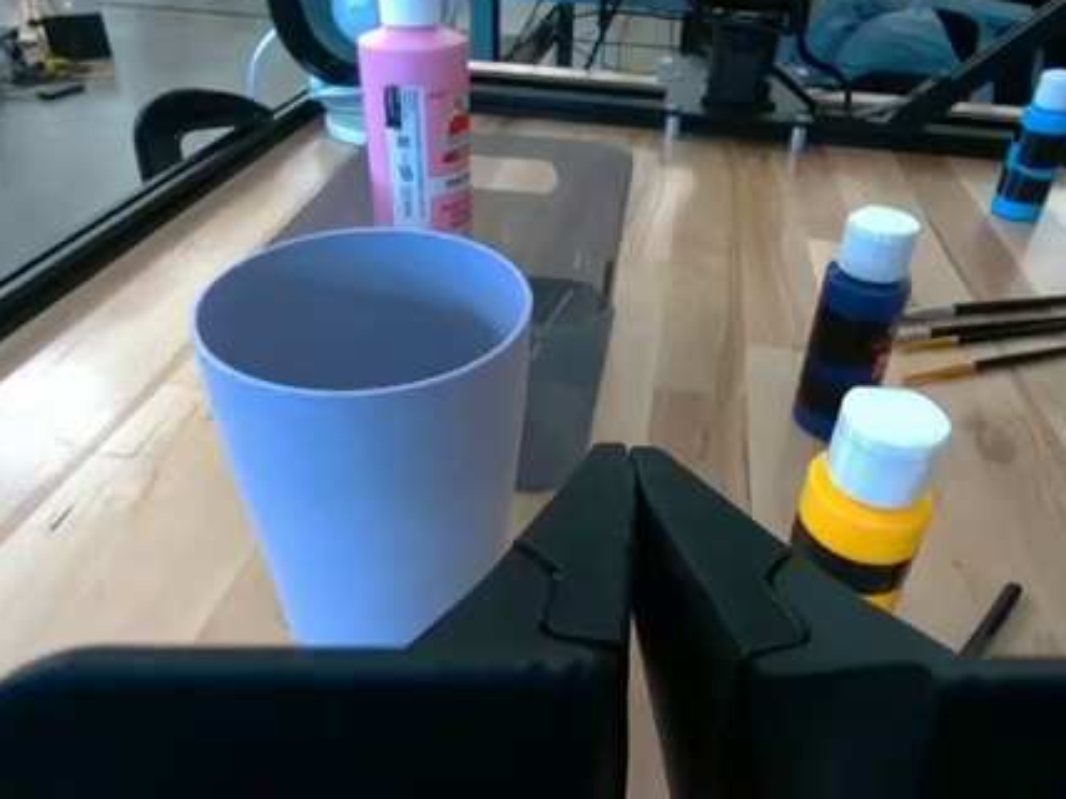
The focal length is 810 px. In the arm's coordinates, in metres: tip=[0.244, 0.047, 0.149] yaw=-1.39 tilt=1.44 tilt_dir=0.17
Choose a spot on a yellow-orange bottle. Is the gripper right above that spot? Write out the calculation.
Yellow-orange bottle: pixel (865, 511)
Spot straight below the gripper: below the picture
Error right in the picture ~ 0.071 m
Error up in the picture ~ 0.079 m
Picture right, in the arm's axes = (cos(yaw), sin(yaw)) = (cos(-1.39), sin(-1.39)) = (0.180, -0.984)
Picture up, in the arm's axes = (-sin(yaw), cos(yaw)) = (0.984, 0.180)
Move = error right * picture right + error up * picture up = 0.071 * (0.180, -0.984) + 0.079 * (0.984, 0.180) = (0.091, -0.056) m
Target = tip + move = (0.244, 0.047) + (0.091, -0.056) = (0.335, -0.009) m
Length of the move = sqrt(0.091**2 + (-0.056)**2) = 0.107 m
Lined up (within 0.02 m)? 0.107 >= 0.02, so no
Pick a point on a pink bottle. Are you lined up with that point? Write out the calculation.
Pink bottle: pixel (412, 51)
Spot straight below the gripper: below the picture
Error right in the picture ~ -0.073 m
Error up in the picture ~ 0.283 m
Picture right, in the arm's axes = (cos(yaw), sin(yaw)) = (cos(-1.39), sin(-1.39)) = (0.180, -0.984)
Picture up, in the arm's axes = (-sin(yaw), cos(yaw)) = (0.984, 0.180)
Move = error right * picture right + error up * picture up = -0.073 * (0.180, -0.984) + 0.283 * (0.984, 0.180) = (0.265, 0.123) m
Target = tip + move = (0.244, 0.047) + (0.265, 0.123) = (0.509, 0.170) m
Length of the move = sqrt(0.265**2 + 0.123**2) = 0.292 m
Lined up (within 0.02 m)? 0.292 >= 0.02, so no
